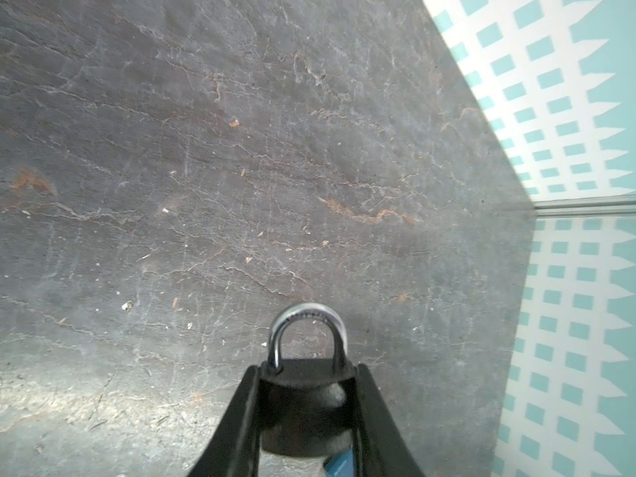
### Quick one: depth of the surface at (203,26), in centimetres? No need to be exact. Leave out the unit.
21

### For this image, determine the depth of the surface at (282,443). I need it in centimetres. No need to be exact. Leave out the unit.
7

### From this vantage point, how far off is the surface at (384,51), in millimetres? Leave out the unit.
342

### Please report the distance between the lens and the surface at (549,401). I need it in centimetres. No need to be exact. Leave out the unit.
58

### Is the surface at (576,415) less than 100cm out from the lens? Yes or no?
yes

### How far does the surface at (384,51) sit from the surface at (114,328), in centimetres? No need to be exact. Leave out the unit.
40

